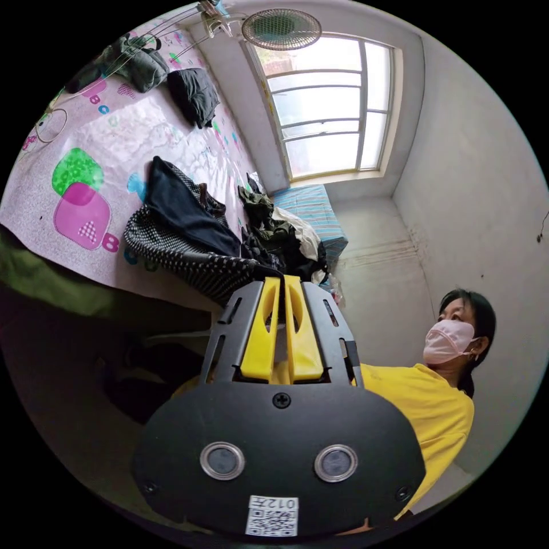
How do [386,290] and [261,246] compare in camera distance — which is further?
[386,290]

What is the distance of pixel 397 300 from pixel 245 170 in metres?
3.11

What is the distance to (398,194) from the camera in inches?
102.35

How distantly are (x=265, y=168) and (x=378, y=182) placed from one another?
2362mm

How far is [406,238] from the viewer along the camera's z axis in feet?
8.57

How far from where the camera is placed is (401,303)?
2352mm

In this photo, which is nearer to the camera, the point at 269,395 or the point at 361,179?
the point at 269,395

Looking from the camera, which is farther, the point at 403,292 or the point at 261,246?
the point at 403,292

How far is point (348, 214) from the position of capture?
10.151ft

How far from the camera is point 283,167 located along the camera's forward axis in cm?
236.9

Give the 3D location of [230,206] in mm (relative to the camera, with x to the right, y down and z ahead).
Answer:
(-336, -511, 1039)

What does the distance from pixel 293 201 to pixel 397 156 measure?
219.2cm

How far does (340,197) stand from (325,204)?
99.0 cm

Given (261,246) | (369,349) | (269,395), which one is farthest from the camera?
(369,349)

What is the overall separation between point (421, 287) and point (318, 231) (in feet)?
7.48

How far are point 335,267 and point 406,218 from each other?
1.96 meters

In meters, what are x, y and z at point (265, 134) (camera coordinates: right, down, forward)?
(-0.176, -2.099, 1.771)

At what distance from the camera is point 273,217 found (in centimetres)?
156.6

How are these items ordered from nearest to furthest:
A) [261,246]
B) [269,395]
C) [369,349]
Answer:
[269,395]
[261,246]
[369,349]

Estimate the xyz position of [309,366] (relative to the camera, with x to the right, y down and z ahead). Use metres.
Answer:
(0.014, 0.038, 0.064)

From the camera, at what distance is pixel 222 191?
3.086 feet

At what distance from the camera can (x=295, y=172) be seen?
8.948 feet

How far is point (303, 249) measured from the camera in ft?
5.31
